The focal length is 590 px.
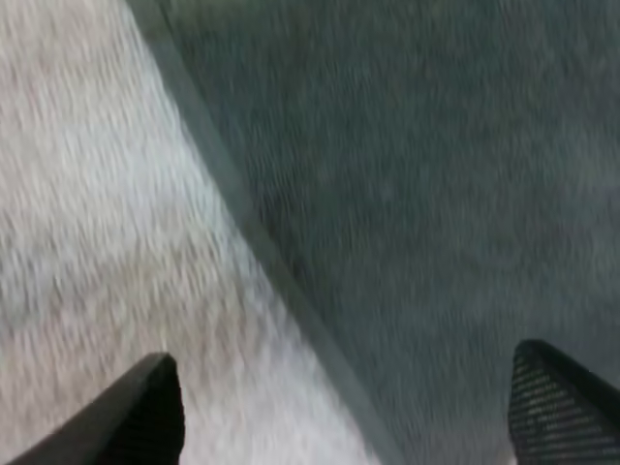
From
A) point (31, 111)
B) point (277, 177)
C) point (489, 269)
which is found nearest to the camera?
point (31, 111)

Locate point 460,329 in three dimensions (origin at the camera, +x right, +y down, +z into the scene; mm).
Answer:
(52, 33, 222)

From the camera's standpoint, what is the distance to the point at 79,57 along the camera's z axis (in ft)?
0.588

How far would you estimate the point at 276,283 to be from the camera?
202mm

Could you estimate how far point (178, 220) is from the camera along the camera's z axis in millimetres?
191

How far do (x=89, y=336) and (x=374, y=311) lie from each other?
0.095 meters

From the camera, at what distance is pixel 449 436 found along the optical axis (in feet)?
0.733

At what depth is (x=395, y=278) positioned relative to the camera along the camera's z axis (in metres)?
0.214

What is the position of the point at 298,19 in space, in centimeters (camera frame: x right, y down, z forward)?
(-0.8, -7.5, 19.8)

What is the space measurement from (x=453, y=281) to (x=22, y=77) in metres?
0.158

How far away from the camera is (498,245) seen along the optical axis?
0.224 meters

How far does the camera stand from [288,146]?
200mm

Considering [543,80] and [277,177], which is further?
[543,80]

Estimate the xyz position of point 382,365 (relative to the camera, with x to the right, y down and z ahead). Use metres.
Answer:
(0.022, 0.045, 0.214)

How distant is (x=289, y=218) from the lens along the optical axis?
0.661 ft

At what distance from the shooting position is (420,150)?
0.700 feet

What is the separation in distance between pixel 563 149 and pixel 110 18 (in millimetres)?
167

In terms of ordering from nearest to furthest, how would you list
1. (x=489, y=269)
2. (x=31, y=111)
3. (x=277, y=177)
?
(x=31, y=111)
(x=277, y=177)
(x=489, y=269)

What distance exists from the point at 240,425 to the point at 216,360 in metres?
0.024

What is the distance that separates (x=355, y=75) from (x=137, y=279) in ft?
0.329

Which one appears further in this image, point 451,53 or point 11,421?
point 451,53

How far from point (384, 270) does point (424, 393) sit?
0.049 metres

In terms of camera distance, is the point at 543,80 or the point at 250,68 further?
the point at 543,80
